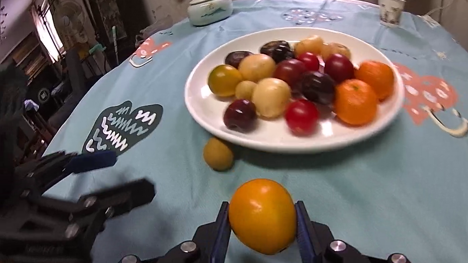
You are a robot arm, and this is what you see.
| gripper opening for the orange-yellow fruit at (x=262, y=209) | 3.5 cm. |
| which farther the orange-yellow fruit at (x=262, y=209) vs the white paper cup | The white paper cup. |
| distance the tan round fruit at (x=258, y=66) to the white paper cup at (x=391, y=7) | 41.5 cm. |
